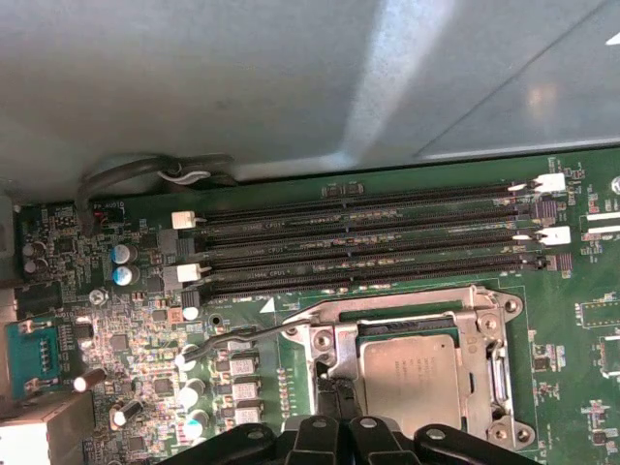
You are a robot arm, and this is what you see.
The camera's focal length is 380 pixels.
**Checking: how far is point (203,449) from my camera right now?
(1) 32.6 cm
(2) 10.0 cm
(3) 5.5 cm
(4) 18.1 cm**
2

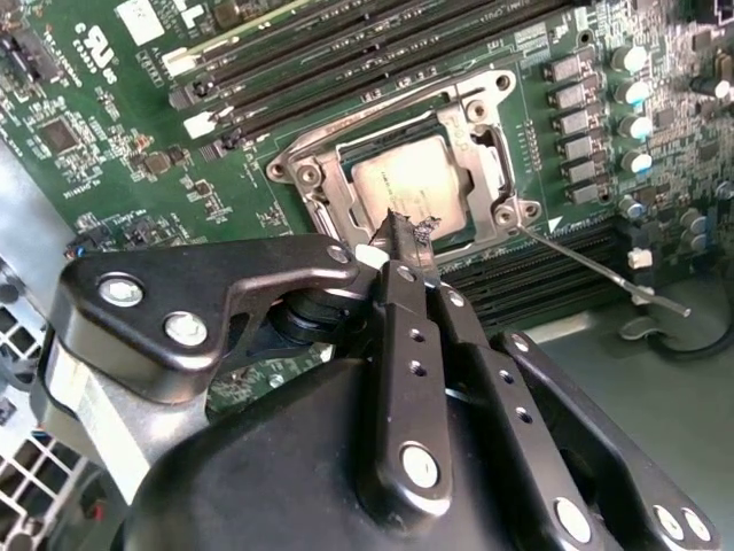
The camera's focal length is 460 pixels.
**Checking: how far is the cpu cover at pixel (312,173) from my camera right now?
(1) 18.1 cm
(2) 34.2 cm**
1

